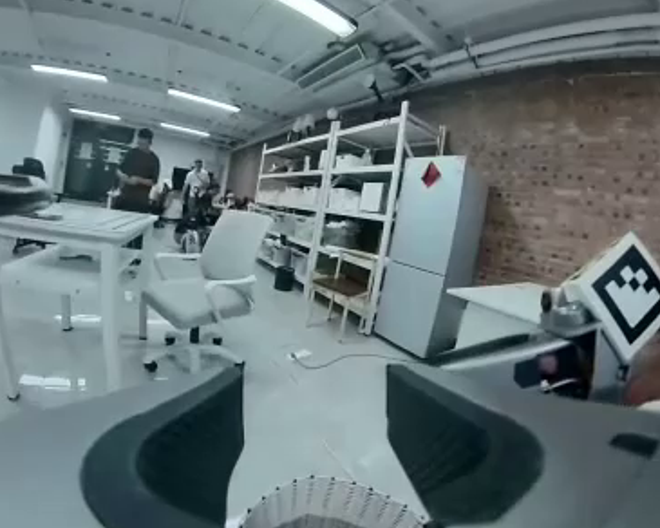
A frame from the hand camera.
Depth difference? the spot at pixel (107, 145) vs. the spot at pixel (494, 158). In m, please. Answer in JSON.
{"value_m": 1.85}

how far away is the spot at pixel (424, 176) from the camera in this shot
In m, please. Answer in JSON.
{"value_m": 1.98}

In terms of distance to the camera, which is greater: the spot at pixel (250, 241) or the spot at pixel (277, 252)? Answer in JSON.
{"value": "spot at pixel (277, 252)"}

